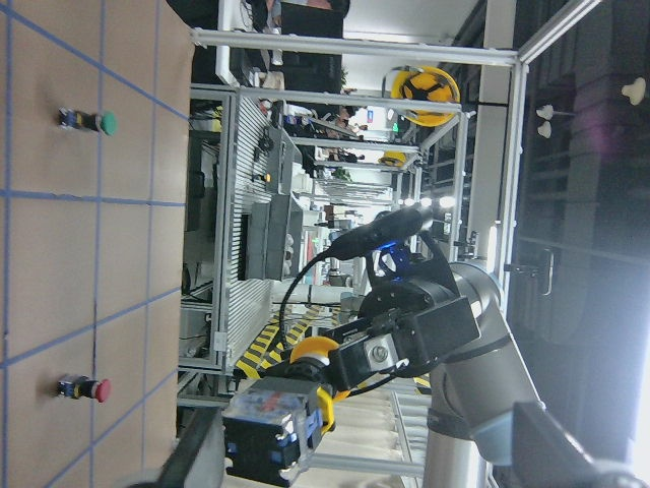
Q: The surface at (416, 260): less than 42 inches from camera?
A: yes
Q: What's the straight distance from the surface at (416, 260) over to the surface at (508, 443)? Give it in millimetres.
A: 191 millimetres
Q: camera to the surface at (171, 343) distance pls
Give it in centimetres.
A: 132.2 centimetres
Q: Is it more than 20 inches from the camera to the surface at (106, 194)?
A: yes
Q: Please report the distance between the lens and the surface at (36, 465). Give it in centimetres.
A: 75.5 centimetres
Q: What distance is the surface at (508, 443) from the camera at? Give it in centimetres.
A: 43.8 centimetres
